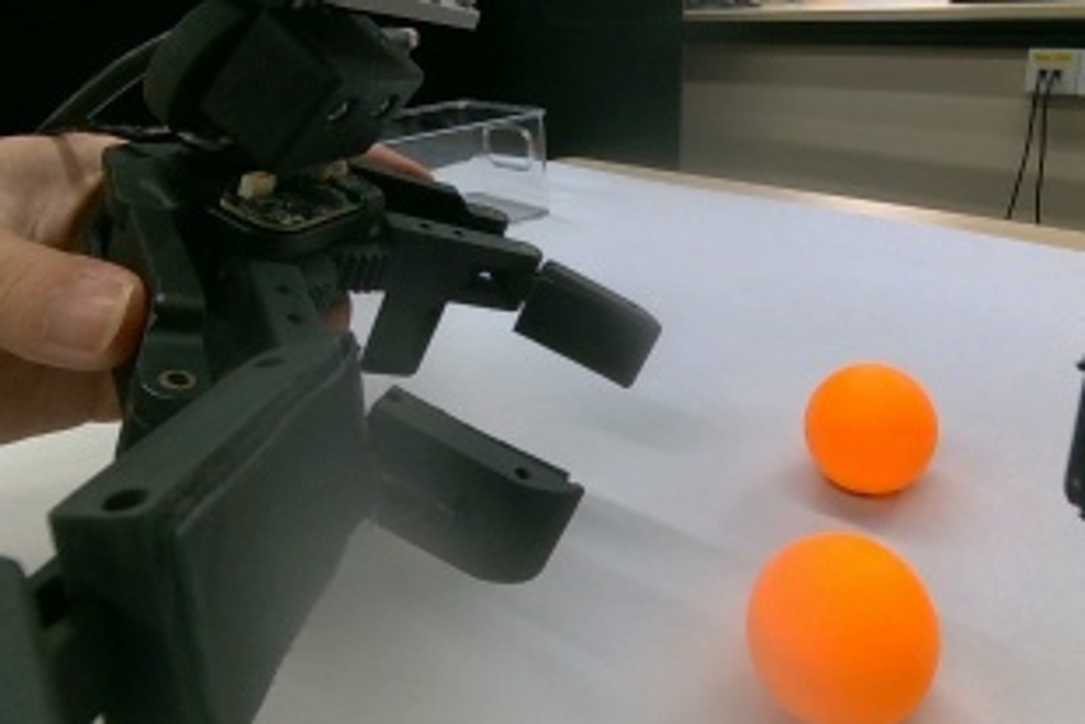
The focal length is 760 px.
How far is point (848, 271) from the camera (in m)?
0.406
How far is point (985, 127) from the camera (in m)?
1.494
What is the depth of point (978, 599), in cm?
19.5
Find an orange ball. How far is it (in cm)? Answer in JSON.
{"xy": [841, 617], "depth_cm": 14.7}
